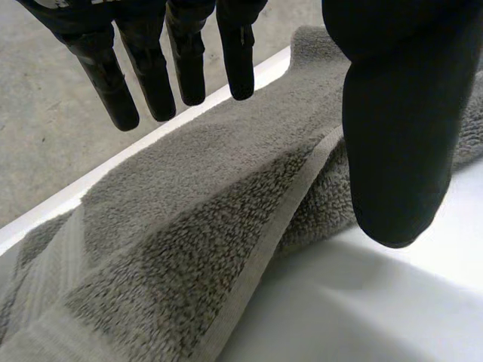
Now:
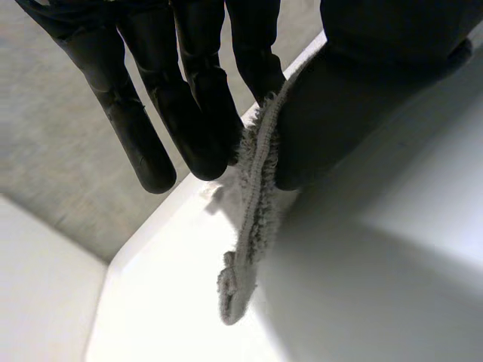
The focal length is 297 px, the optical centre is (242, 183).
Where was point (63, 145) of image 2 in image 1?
out of view
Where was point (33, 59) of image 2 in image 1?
out of view
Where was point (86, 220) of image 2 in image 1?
out of view
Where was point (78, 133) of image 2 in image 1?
out of view
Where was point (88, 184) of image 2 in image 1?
out of view
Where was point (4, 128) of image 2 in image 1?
out of view
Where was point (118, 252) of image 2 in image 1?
out of view
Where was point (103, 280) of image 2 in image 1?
out of view
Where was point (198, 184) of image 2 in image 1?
[39, 219]
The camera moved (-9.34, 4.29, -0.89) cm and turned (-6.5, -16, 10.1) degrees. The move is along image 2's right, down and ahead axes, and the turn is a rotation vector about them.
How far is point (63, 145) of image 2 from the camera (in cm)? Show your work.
Match in image 1: out of view, so can't triangulate
Depth by eye ≈ 60.7 cm
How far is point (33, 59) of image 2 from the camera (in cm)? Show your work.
Match in image 1: out of view, so can't triangulate
Depth by eye ≈ 56.3 cm
